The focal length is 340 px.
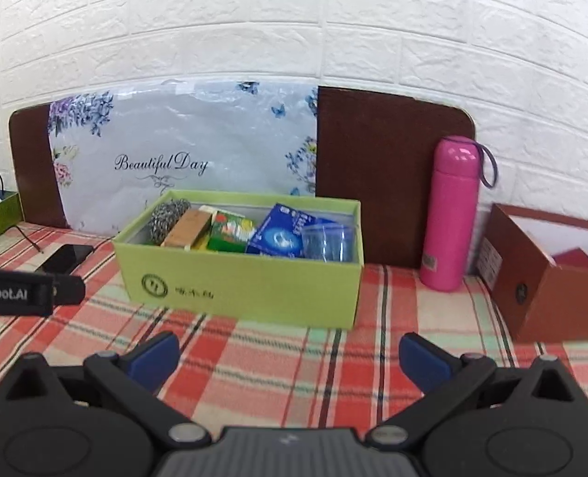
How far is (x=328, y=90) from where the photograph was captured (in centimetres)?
41.8

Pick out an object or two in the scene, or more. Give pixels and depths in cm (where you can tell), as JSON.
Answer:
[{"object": "green packet", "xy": [231, 230], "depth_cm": 39.9}, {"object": "smooth pink flask", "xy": [451, 214], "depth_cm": 39.7}, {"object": "blue carton", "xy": [282, 232], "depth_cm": 38.9}, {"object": "steel wire scrubber", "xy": [168, 219]}, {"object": "reddish-brown box", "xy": [574, 302], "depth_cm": 29.5}, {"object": "lime-green cardboard box", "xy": [240, 283], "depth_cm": 35.9}]

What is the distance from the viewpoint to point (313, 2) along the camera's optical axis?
384mm

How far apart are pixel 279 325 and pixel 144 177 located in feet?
1.08

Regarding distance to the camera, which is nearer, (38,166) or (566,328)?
(566,328)

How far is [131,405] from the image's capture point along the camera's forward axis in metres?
0.06

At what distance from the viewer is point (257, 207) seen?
48.6 cm

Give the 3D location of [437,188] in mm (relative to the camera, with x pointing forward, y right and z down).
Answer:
(403, 180, -63)

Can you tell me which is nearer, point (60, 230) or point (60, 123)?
point (60, 123)

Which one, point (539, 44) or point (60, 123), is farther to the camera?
point (60, 123)

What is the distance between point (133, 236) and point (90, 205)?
24.5cm

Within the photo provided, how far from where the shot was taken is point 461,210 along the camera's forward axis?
1.279 ft

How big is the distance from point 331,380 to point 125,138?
46.2 cm

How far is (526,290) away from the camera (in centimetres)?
32.7

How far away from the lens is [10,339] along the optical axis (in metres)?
0.31

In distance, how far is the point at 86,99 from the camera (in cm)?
47.3

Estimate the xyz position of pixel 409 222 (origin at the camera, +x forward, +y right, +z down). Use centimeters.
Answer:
(47.3, 16.5, -2.3)

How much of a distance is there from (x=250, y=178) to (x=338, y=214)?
13.4 centimetres
